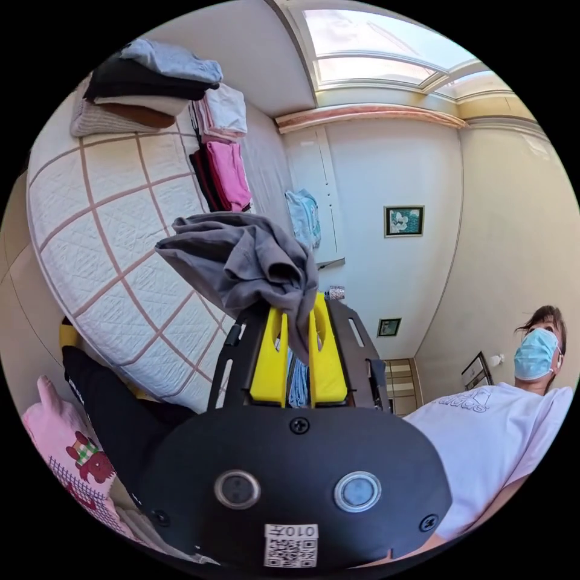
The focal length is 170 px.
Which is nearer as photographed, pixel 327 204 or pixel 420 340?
pixel 327 204

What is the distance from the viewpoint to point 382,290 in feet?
8.45

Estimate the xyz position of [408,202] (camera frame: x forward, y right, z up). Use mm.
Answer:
(1699, 1508, 1202)

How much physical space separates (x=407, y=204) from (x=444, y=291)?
167.5 centimetres

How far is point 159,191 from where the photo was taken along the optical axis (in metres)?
0.34

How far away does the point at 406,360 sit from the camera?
3440 mm

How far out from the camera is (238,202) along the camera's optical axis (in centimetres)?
58.5

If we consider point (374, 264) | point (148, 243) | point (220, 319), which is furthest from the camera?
point (374, 264)

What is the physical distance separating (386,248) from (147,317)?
2608mm

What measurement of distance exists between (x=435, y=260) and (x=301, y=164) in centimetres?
236.9

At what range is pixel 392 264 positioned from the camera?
7.450ft

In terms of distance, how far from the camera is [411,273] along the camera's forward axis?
227.1cm

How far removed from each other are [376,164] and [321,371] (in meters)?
2.39

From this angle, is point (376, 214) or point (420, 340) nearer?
point (376, 214)

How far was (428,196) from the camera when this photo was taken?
1552 millimetres

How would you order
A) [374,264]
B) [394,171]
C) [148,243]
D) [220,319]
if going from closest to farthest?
[148,243] → [220,319] → [394,171] → [374,264]

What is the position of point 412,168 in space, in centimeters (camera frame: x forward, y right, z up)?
(141.2, 149.6, 156.3)

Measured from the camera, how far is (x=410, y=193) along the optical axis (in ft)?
5.29

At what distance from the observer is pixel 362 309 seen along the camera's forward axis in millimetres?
2878

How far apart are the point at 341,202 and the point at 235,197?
5.873 ft

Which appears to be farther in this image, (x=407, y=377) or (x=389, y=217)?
(x=407, y=377)

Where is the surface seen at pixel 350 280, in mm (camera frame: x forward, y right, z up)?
(2585, 921, 236)

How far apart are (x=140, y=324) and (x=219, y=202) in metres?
0.49
